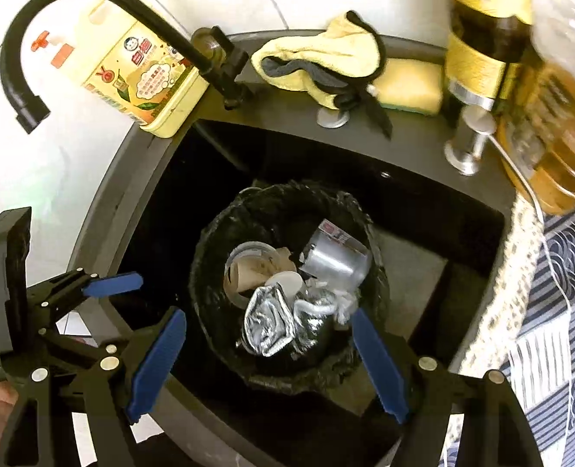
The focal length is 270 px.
Operator: Compared with the surface at (244, 95), is the surface at (154, 244) closer to the camera?
(A) No (B) Yes
Robot: A
Operator: Relative to the camera, is the surface at (373, 87) nearer than the bin at (205, 285)?
(A) No (B) Yes
Robot: B
Operator: Quick one: depth of the surface at (119, 113)?
(A) 31.6 centimeters (B) 9.2 centimeters (C) 17.1 centimeters (D) 58.6 centimeters
Robot: A
Operator: Find the real distance, not the image one, between the bin at (205, 285) and the surface at (154, 244).
(A) 5.8 centimeters (B) 10.8 centimeters (C) 20.1 centimeters (D) 3.1 centimeters
Robot: B
Operator: Of the surface at (63, 165) and the surface at (366, 408), which has the smaller depth?
(A) the surface at (366, 408) (B) the surface at (63, 165)
Robot: B
